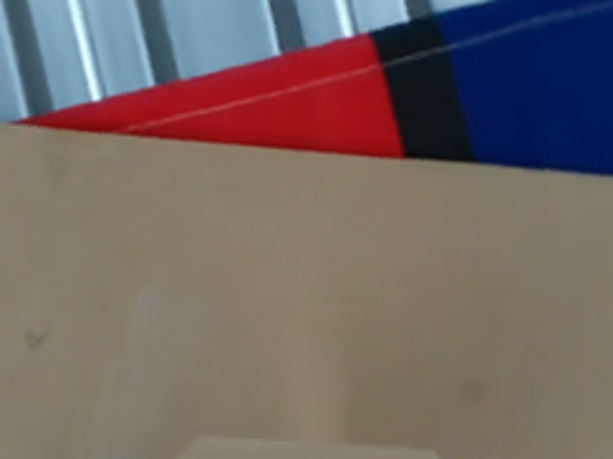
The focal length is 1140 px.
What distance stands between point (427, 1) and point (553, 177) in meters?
0.07

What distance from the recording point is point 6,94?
351 mm

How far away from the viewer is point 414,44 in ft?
1.12

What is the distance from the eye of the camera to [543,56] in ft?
1.11

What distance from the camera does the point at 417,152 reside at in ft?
1.11

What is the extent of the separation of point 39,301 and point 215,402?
6.2 cm

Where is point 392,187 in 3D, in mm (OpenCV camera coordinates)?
(25, -12, 337)

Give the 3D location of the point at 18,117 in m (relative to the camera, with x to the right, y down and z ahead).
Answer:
(-0.088, -0.034, 0.351)

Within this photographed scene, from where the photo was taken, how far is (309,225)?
13.30 inches

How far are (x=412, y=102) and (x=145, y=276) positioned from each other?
0.10 m

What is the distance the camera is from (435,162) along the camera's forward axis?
33.6 cm

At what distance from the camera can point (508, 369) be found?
33.1cm

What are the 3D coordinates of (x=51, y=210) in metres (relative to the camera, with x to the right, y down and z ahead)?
(-0.077, -0.006, 0.345)

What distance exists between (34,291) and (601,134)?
17.5 cm

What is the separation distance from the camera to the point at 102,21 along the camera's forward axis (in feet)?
1.15

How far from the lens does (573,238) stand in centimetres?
33.2

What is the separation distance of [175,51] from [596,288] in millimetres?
144

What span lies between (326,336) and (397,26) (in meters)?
0.10
